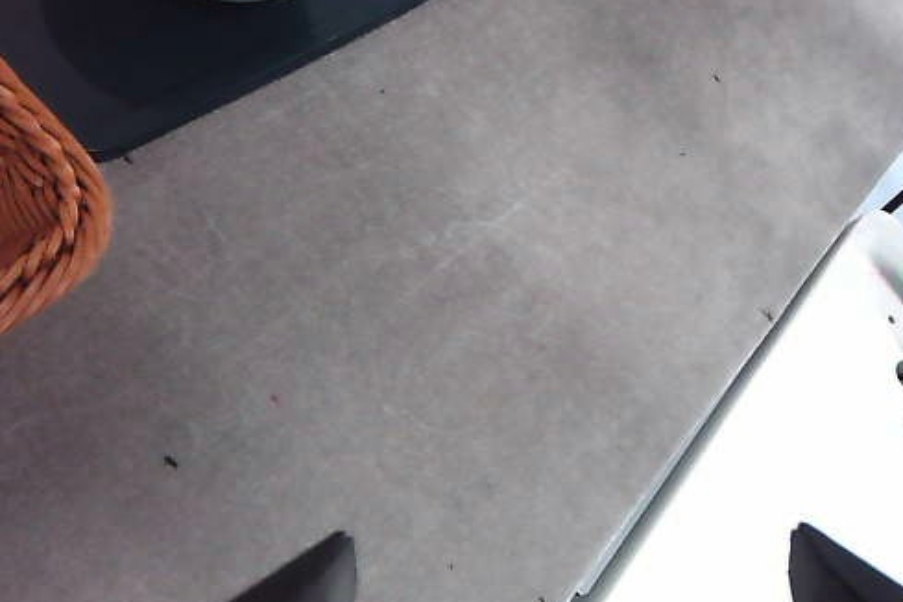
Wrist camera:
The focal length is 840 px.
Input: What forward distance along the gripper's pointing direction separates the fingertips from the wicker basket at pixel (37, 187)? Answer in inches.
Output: That'd be 6.2 in.
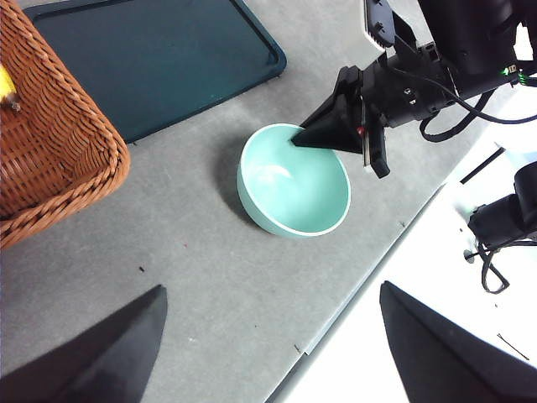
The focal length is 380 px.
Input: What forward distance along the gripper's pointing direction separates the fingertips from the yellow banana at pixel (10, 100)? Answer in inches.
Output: That'd be 7.5 in.
